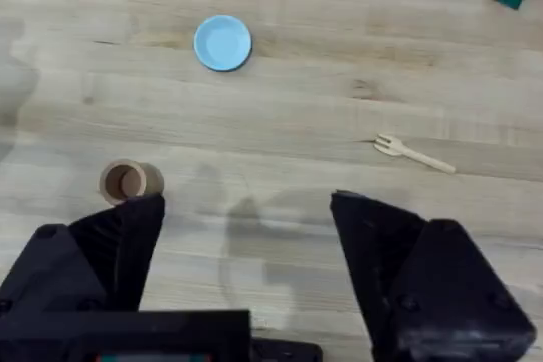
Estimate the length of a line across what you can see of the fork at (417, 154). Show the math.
Real size ≈ 11.2 cm
Edges: (374, 140), (453, 166)
Size in pixels = sqrt((453 - 374)^2 + (166 - 140)^2) = 83 px
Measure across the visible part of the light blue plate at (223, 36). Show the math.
Real size ≈ 7.7 cm
Edges: (194, 43), (250, 43)
Size in pixels = 250 - 194 = 56 px
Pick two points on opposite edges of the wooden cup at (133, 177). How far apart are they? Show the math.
Real size ≈ 7.5 cm
Edges: (98, 187), (158, 171)
Size in pixels = sqrt((158 - 98)^2 + (187 - 171)^2) = 62 px
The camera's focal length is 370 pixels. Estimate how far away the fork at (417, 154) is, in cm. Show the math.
Distance = focal length * real size / size in pixels = 370 * 11.2 / 83 = 49.9 cm
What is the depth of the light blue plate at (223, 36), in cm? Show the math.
Distance = focal length * real size / size in pixels = 370 * 7.7 / 56 = 50.9 cm
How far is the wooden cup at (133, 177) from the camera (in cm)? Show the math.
Distance = focal length * real size / size in pixels = 370 * 7.5 / 62 = 44.8 cm
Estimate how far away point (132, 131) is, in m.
0.508
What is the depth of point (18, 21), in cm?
52.1
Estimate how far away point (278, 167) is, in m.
0.502
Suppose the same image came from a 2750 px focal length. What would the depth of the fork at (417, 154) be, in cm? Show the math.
Distance = focal length * real size / size in pixels = 2750 * 11.2 / 83 = 371.1 cm
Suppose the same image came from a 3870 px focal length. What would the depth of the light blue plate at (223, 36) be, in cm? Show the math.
Distance = focal length * real size / size in pixels = 3870 * 7.7 / 56 = 532.1 cm
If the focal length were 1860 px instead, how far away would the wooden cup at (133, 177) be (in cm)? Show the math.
Distance = focal length * real size / size in pixels = 1860 * 7.5 / 62 = 225.0 cm
